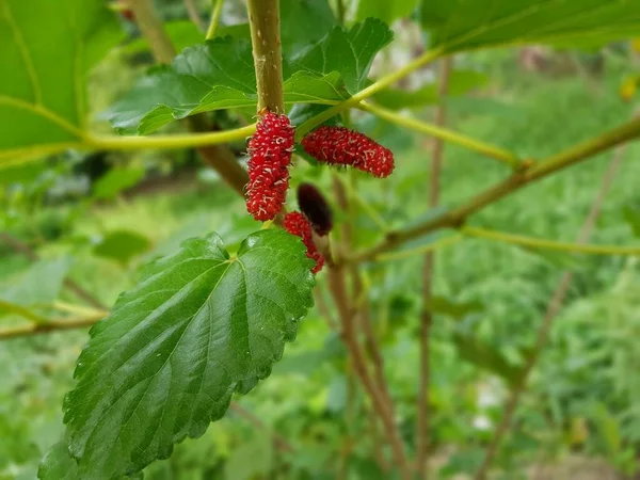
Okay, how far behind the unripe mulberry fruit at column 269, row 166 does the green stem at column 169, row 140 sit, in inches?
approx. 1.3 in
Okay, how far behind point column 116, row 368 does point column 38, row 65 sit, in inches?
approx. 1.5 in
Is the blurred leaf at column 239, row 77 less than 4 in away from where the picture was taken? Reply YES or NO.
NO
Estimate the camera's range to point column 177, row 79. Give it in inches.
approx. 9.7 in
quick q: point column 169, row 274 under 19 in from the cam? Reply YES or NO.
YES
